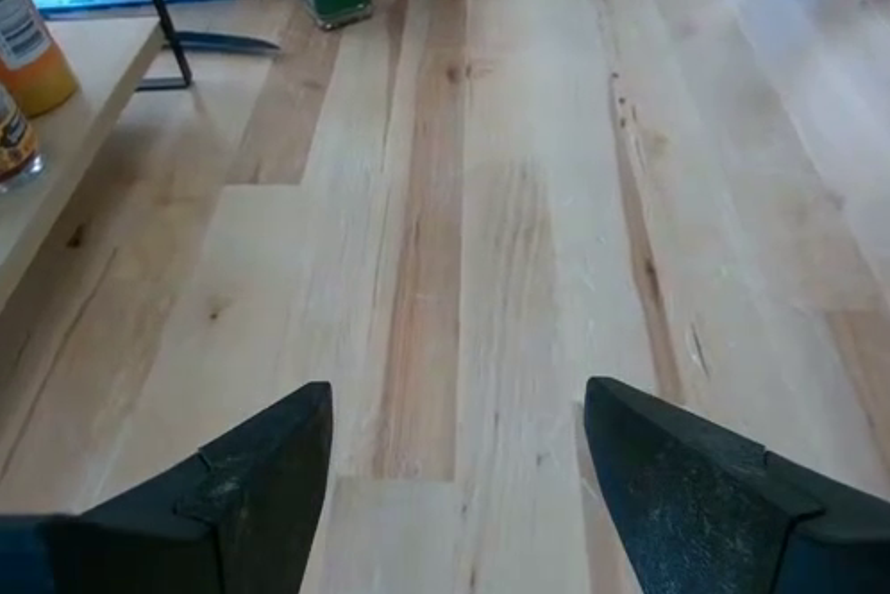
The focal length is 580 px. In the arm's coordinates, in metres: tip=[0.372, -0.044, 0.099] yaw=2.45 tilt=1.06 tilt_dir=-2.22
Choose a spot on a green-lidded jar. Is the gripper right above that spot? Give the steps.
Green-lidded jar: pixel (338, 6)
Where the gripper would land: (456, 572)
Offset right in the image ≈ -0.060 m
Offset up in the image ≈ 0.366 m
Image right, in the arm's axes = (cos(yaw), sin(yaw)) = (cos(2.45), sin(2.45)) = (-0.770, 0.638)
Image up, in the arm's axes = (-sin(yaw), cos(yaw)) = (-0.638, -0.770)
Move = offset right × image right + offset up × image up = -0.060 × (-0.770, 0.638) + 0.366 × (-0.638, -0.770) = (-0.187, -0.320) m
Target = tip + move = (0.372, -0.044) + (-0.187, -0.320) = (0.185, -0.364) m
Length of the move = √((-0.187)² + (-0.320)²) = 0.371 m
Lined up (within 0.02 m)? 0.371 ≥ 0.02, so no
